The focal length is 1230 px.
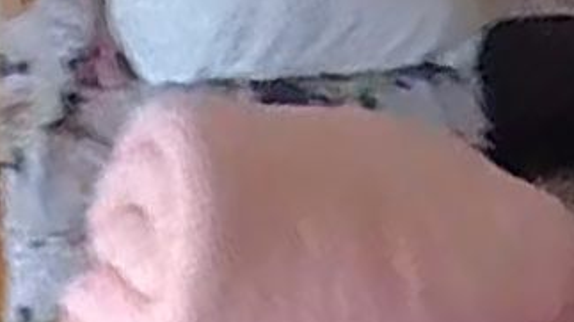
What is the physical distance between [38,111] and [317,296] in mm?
868

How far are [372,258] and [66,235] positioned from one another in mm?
633

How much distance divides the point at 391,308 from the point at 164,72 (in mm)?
894

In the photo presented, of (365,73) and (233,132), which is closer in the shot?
(233,132)

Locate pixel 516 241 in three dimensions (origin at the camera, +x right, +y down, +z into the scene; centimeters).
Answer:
(21.6, 7.5, 116.4)

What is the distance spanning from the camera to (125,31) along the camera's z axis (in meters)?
1.947

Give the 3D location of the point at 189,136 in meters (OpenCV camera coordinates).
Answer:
(-0.085, -0.022, 1.062)

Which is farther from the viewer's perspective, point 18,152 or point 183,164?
point 18,152

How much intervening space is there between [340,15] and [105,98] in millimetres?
378

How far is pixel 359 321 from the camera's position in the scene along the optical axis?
43.05 inches

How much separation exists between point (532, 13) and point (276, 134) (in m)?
1.119

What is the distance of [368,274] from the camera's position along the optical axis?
3.570ft

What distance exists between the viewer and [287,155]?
1060mm

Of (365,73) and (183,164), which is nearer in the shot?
(183,164)

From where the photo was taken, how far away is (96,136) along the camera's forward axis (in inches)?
71.22

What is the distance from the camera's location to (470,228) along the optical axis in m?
1.143

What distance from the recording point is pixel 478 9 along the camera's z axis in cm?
207.8

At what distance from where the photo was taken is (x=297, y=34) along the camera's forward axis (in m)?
1.863

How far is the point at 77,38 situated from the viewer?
1.931m

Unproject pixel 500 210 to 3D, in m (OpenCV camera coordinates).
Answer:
(0.203, 0.047, 1.178)

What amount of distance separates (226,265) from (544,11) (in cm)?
116.9
